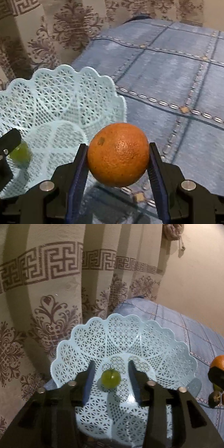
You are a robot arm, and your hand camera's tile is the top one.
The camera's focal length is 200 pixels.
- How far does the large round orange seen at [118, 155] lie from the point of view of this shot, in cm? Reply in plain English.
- From the viewpoint of this photo, the large round orange seen at [118, 155] is 9.9cm away.
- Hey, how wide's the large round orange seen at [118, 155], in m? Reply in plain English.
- The real-world width of the large round orange seen at [118, 155] is close to 0.035m.
